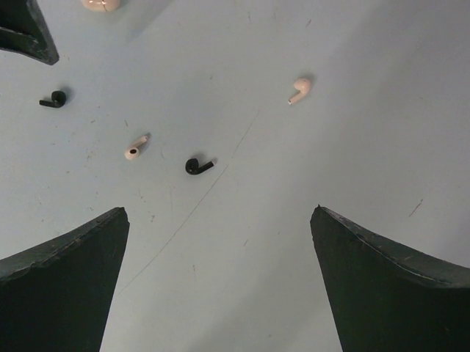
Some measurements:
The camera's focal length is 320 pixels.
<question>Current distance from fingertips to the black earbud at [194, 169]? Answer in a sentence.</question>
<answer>The gap between the jaw tips and the black earbud at [194, 169] is about 7.8 in.</answer>
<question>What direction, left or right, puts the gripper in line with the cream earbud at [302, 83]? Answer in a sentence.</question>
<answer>In the photo, the cream earbud at [302, 83] is found to the right of the gripper.</answer>
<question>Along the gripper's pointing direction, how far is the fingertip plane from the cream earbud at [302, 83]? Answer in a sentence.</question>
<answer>The forward distance from the fingertips along the tool axis to the cream earbud at [302, 83] is 8.6 in.</answer>
